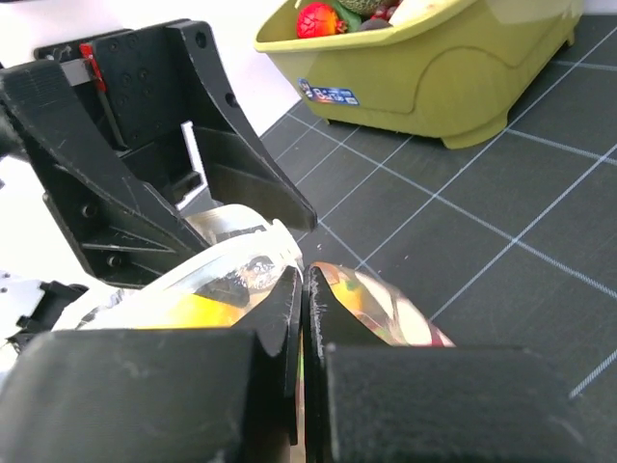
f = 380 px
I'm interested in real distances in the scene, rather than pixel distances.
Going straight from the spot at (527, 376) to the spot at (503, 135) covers 44.0cm.
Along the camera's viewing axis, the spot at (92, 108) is 17.3cm out.
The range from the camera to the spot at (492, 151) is 40.6cm.
